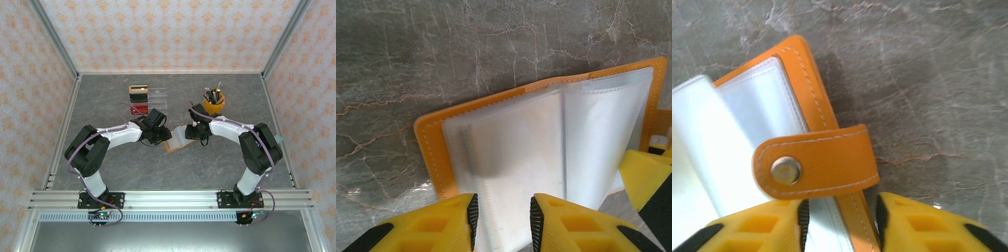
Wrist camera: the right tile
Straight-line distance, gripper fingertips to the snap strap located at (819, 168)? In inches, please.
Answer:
1.3 in
